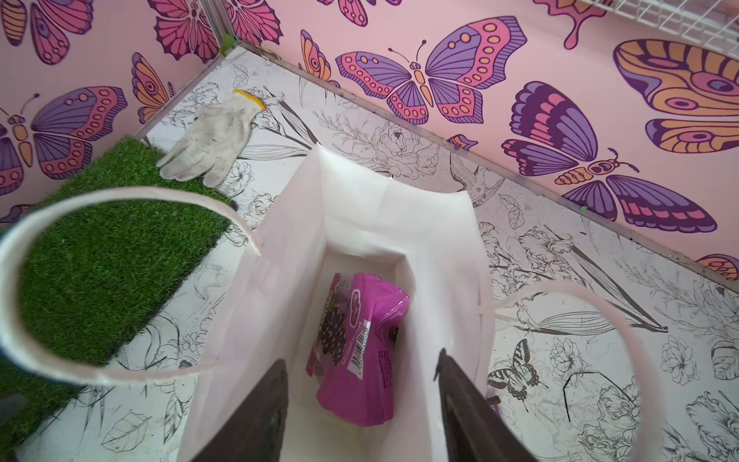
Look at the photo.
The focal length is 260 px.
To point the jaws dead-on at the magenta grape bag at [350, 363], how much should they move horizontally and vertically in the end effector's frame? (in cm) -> left by 1.4 cm and down by 13.6 cm
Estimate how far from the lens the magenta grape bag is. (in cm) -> 25.2 cm
